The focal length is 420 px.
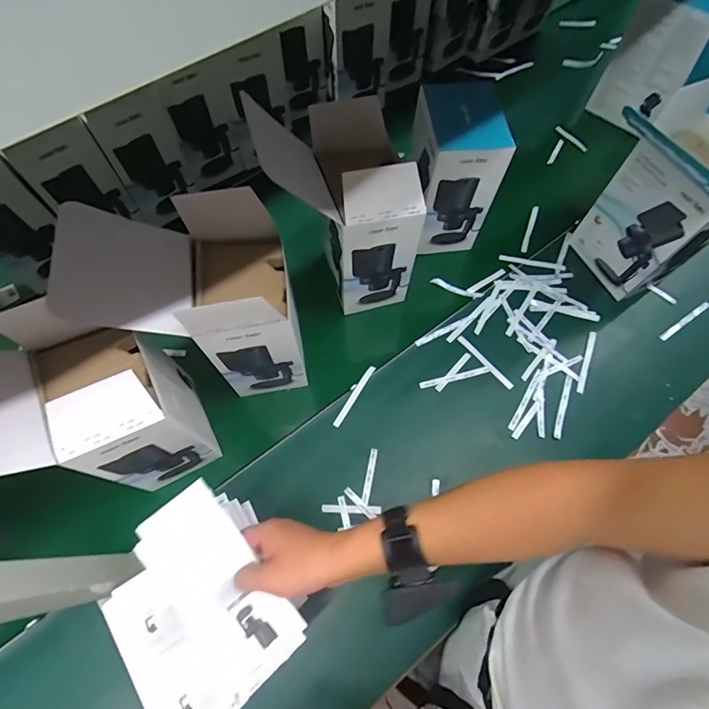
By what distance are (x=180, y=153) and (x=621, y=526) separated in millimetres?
832

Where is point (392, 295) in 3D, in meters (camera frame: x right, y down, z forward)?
(0.066, -0.102, 0.729)

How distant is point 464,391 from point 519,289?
222 mm

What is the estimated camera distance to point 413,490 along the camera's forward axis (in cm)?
63.4

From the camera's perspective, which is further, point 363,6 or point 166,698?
point 363,6

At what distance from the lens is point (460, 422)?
671 mm

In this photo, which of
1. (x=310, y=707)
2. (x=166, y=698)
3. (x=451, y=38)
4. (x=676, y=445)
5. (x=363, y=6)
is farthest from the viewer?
(x=676, y=445)

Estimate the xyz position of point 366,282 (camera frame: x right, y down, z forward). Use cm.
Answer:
(2.0, -11.6, 68.1)

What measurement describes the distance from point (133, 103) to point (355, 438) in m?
0.610

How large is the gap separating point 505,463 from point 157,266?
1.893 ft

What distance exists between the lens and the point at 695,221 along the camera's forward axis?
57.4 cm

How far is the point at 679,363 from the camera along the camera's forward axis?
70.5cm

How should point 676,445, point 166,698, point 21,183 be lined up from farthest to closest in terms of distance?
1. point 676,445
2. point 21,183
3. point 166,698

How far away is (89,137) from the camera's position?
63.6cm

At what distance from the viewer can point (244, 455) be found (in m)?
0.777

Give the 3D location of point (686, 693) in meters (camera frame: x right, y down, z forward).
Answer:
(0.180, 0.184, 0.229)

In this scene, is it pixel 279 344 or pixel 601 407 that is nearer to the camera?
pixel 279 344

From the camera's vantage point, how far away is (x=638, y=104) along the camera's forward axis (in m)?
0.849

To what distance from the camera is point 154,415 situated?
451 millimetres

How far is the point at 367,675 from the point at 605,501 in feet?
1.240

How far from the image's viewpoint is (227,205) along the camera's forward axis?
512 mm

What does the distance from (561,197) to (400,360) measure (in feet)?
2.328

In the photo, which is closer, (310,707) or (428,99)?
(310,707)
